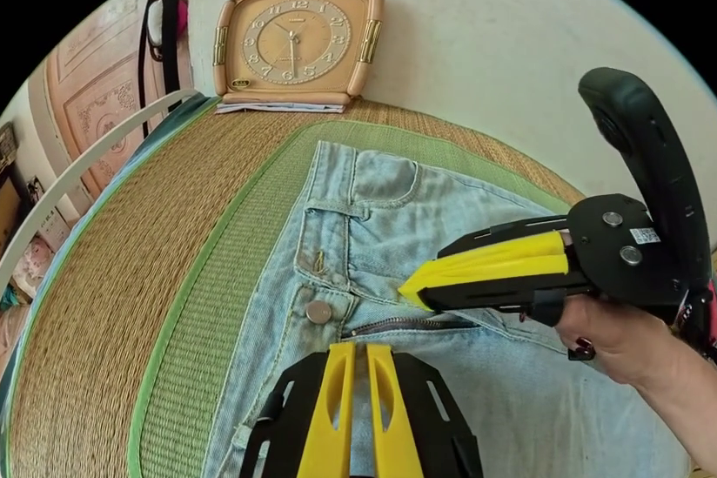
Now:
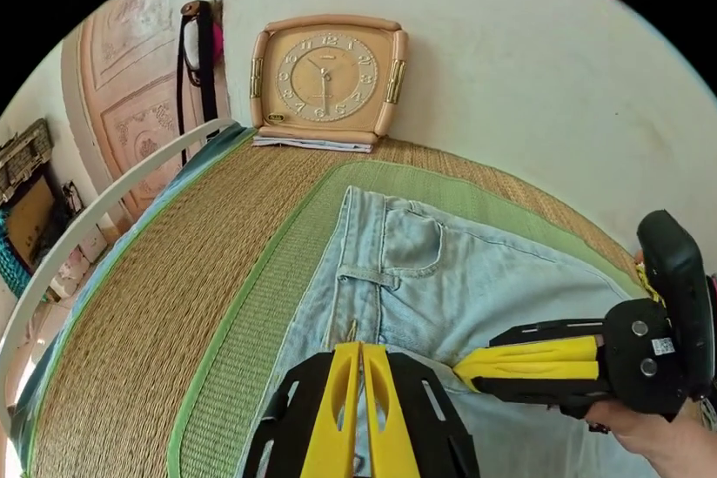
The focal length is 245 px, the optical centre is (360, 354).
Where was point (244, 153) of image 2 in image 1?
[207, 121]
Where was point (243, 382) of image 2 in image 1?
[200, 369]
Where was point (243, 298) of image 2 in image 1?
[199, 269]
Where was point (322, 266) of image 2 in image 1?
[288, 227]
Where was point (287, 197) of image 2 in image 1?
[250, 159]
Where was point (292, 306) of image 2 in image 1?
[254, 274]
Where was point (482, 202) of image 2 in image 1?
[465, 162]
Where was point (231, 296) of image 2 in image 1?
[186, 269]
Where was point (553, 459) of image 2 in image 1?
[557, 434]
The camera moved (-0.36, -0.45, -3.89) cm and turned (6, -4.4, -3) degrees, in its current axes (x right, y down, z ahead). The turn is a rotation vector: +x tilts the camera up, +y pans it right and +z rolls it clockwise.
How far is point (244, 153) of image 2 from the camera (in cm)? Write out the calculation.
Same point in image 1: (207, 121)
Lens distortion: too large to triangulate
Estimated depth ≈ 45.2 cm
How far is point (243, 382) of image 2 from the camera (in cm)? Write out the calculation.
Same point in image 1: (200, 369)
Lens distortion: too large to triangulate
Estimated depth ≈ 22.7 cm
